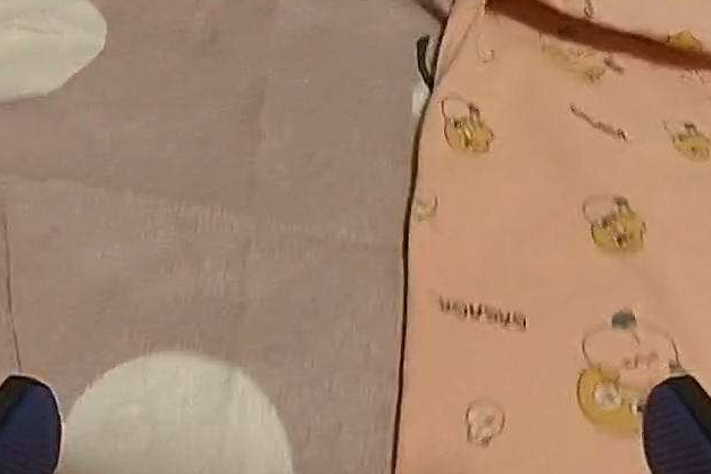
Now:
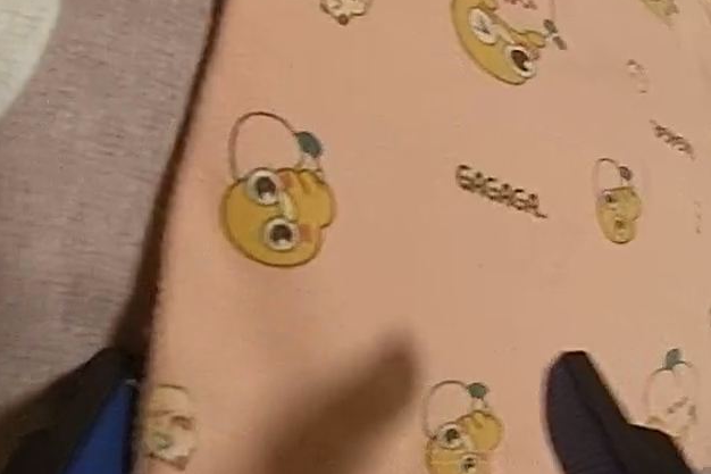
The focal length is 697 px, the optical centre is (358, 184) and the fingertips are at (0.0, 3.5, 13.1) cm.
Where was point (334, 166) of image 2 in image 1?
out of view
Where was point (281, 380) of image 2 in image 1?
out of view
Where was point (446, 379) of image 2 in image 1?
out of view
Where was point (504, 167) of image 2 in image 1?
out of view
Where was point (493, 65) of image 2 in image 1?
[622, 424]
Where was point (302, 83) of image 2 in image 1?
out of view
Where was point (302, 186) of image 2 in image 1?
out of view
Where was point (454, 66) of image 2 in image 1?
[585, 439]
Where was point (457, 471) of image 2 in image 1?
out of view
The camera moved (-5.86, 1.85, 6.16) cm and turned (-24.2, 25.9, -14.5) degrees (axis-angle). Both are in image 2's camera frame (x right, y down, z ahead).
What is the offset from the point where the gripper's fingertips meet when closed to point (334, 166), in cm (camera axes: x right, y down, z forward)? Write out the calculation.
Same point in image 1: out of view, so can't triangulate
Depth: about 12.7 cm
Right of the camera = (x - centre x) * depth / focal length = (334 - 358) * 12.7 / 697 = -0.4 cm
Down from the camera = (y - centre y) * depth / focal length = (166 - 184) * 12.7 / 697 = -0.3 cm
From the fingertips = (right, down, depth) - fingertips = (-0.4, -0.3, 12.7) - (0.0, 3.5, 13.1) = (-0.4, -3.8, -0.4) cm
Would the fingertips close on that exact spot? no
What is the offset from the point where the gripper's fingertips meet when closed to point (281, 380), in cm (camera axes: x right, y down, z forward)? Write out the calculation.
Same point in image 1: out of view, so can't triangulate
Depth: about 11.6 cm
Right of the camera = (x - centre x) * depth / focal length = (281 - 358) * 11.6 / 697 = -1.3 cm
Down from the camera = (y - centre y) * depth / focal length = (380 - 184) * 11.6 / 697 = 3.3 cm
From the fingertips = (right, down, depth) - fingertips = (-1.3, 3.3, 11.6) - (0.0, 3.5, 13.1) = (-1.3, -0.2, -1.5) cm
Would the fingertips close on that exact spot? yes
